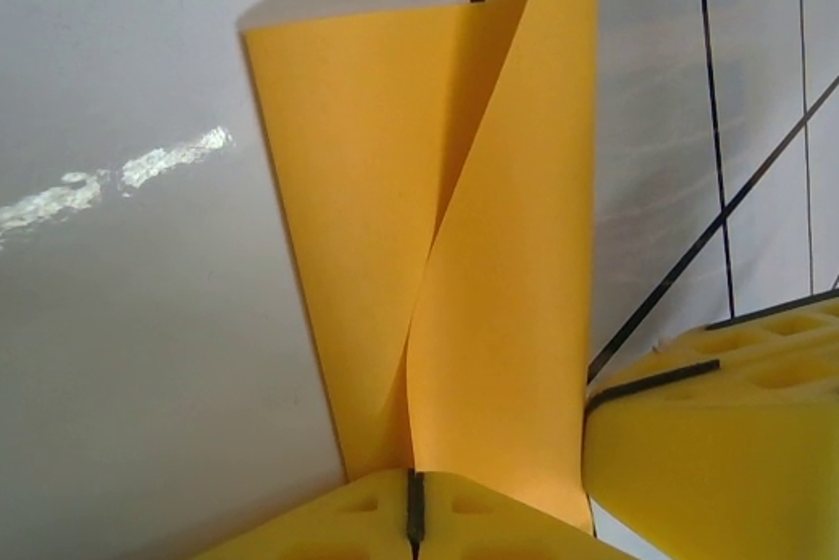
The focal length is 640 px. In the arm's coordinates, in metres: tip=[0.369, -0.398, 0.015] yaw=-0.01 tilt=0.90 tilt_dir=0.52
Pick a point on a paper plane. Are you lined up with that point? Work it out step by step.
Paper plane: at (494, 286)
Spot straight below the gripper: (390, 494)
Offset right in the image ≈ 0.012 m
Offset up in the image ≈ 0.031 m
Image right, in the arm's axes = (cos(yaw), sin(yaw)) = (cos(-0.01), sin(-0.01)) = (1.000, -0.010)
Image up, in the arm's axes = (-sin(yaw), cos(yaw)) = (0.010, 1.000)
Move = offset right × image right + offset up × image up = 0.012 × (1.000, -0.010) + 0.031 × (0.010, 1.000) = (0.012, 0.031) m
Goal = tip + move = (0.369, -0.398) + (0.012, 0.031) = (0.381, -0.367) m
Distance to move = √(0.012² + 0.031²) = 0.033 m
Lined up (within 0.02 m)? 0.033 ≥ 0.02, so no
